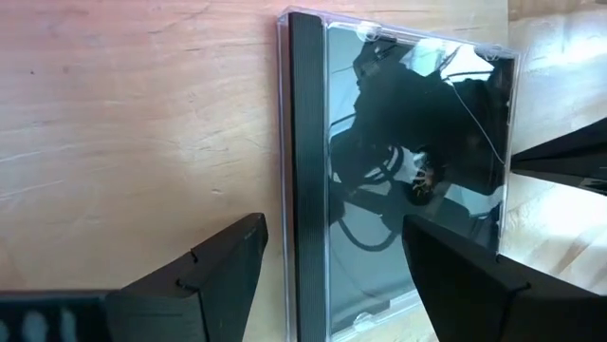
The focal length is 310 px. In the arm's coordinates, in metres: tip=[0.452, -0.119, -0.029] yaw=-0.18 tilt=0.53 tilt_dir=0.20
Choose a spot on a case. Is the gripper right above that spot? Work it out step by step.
Case: pixel (398, 171)
Where the gripper would land: (319, 219)
Gap right in the image: about 0.041 m
Gap up in the image: about 0.016 m
Image right, in the arm's axes = (cos(yaw), sin(yaw)) = (cos(-0.18), sin(-0.18)) = (0.984, -0.179)
Image up, in the arm's axes = (-sin(yaw), cos(yaw)) = (0.179, 0.984)
Move = gap right * image right + gap up * image up = 0.041 * (0.984, -0.179) + 0.016 * (0.179, 0.984) = (0.043, 0.008) m
Goal = tip + move = (0.452, -0.119) + (0.043, 0.008) = (0.495, -0.111) m
Distance to move = sqrt(0.043^2 + 0.008^2) = 0.044 m
Lined up (within 0.02 m)? 0.044 >= 0.02, so no
